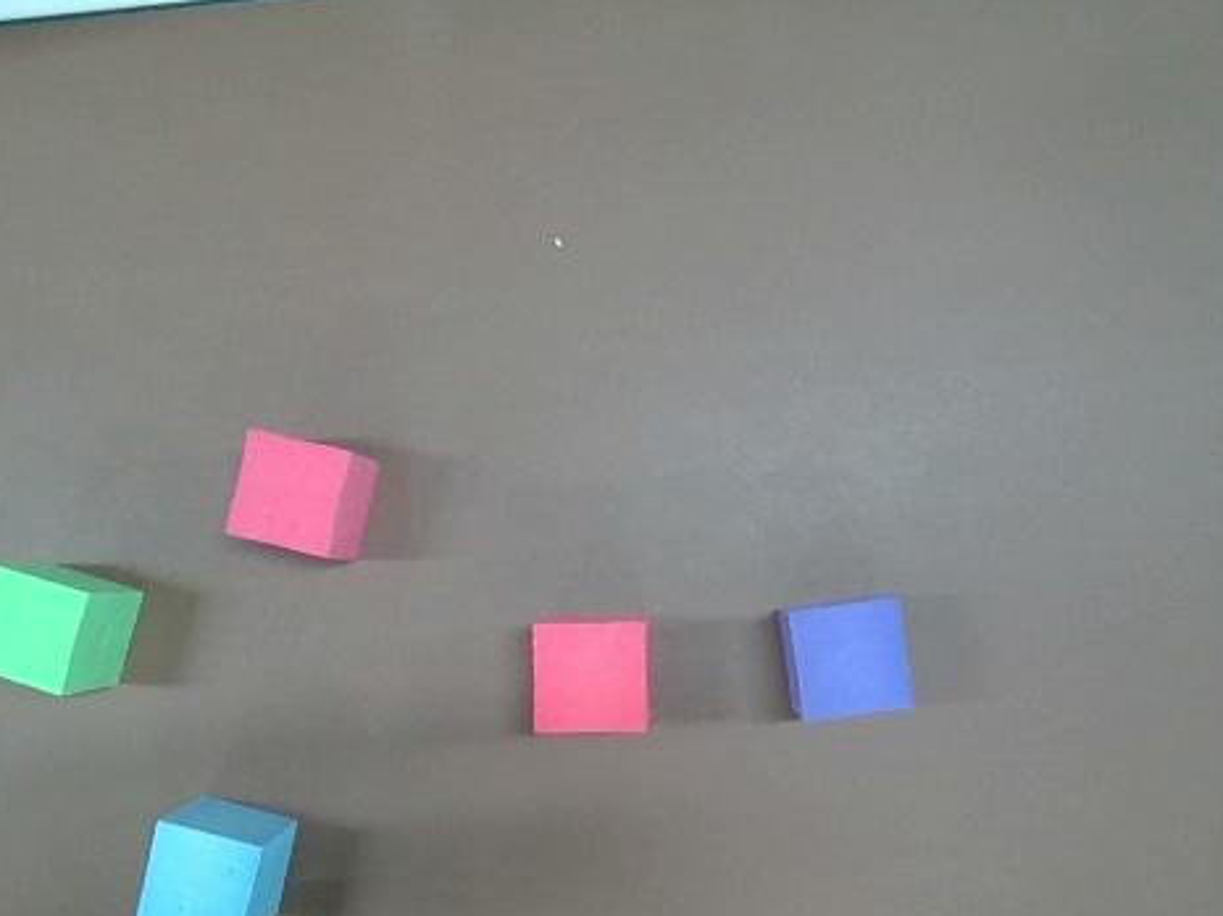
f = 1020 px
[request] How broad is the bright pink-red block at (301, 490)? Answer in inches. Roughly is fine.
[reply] roughly 3 in
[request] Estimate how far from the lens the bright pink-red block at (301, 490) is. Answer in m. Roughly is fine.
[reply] roughly 0.55 m
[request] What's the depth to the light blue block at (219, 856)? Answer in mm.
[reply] roughly 558 mm
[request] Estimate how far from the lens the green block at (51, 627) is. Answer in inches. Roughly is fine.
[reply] roughly 22 in
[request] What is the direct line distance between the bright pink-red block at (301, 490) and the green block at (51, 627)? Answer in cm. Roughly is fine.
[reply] roughly 16 cm
